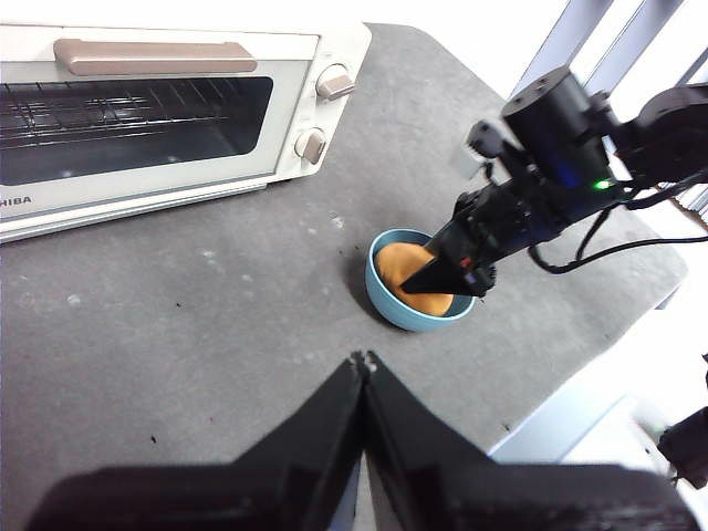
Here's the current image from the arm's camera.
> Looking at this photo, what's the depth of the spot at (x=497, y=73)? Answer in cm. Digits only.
157.3
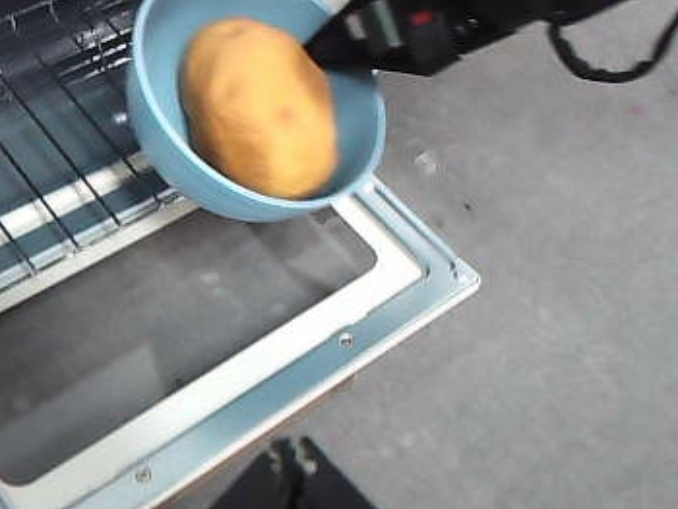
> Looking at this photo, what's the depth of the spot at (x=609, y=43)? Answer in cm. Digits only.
66.9
